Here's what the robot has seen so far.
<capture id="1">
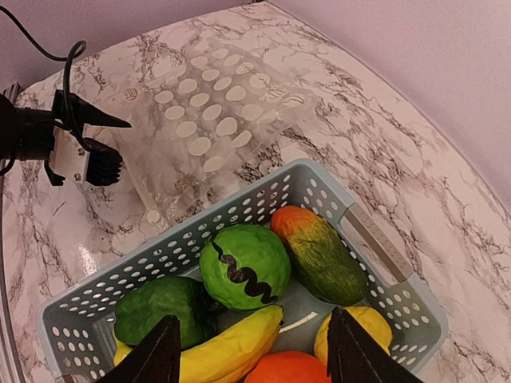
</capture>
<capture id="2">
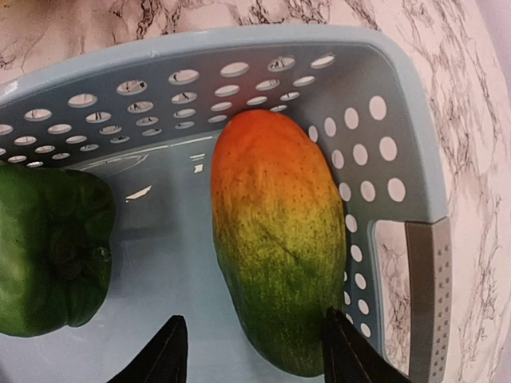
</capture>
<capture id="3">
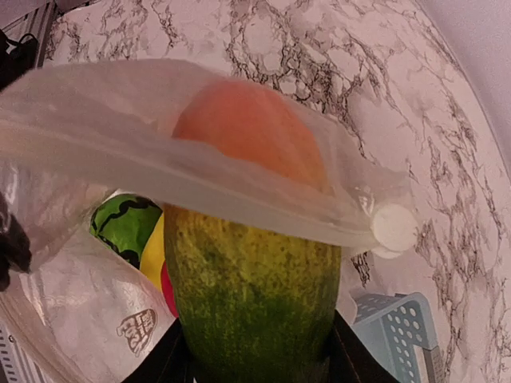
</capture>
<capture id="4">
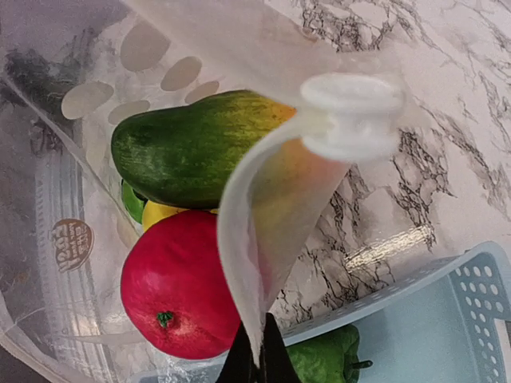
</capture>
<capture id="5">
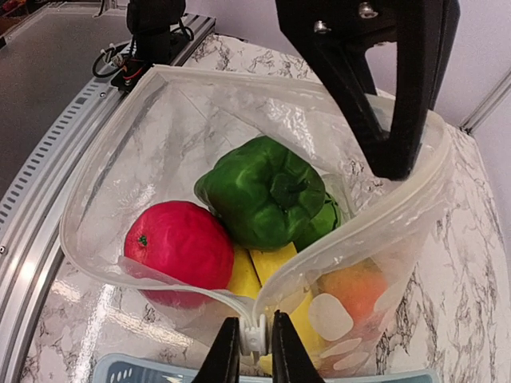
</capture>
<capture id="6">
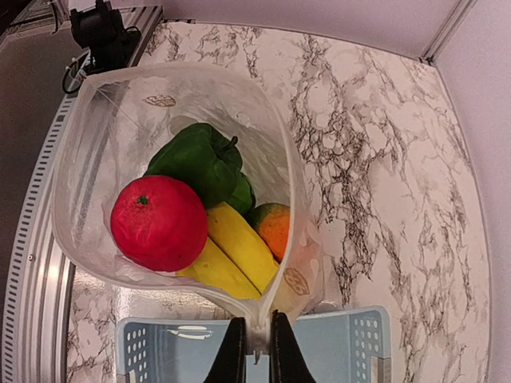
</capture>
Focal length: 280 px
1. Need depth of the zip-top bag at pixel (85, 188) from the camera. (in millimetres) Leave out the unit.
350
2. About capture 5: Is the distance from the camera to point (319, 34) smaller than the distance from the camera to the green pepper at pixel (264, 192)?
yes
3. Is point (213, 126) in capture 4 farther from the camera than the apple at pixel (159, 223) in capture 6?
no
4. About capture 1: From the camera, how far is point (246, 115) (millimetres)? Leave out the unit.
397
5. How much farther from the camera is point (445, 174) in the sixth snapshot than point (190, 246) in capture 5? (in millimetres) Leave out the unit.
278
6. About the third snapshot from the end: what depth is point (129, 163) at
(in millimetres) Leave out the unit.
126
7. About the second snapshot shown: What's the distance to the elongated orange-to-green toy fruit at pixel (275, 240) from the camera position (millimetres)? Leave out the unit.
89
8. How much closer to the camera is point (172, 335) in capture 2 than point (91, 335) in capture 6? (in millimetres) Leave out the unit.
221
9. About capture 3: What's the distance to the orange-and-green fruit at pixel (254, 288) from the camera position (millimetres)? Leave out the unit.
60
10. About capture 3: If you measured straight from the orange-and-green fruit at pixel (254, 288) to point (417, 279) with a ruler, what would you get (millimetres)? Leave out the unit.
311
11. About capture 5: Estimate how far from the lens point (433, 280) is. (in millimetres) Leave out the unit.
319
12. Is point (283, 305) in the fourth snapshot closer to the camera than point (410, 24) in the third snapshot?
yes
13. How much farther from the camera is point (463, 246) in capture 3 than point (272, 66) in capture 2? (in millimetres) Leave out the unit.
211
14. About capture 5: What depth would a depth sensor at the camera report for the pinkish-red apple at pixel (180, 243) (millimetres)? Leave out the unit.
154
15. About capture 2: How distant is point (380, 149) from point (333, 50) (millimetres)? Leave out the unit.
40
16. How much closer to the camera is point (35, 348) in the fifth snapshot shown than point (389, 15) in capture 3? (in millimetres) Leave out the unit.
177
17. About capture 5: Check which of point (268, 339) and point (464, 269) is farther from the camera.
point (464, 269)
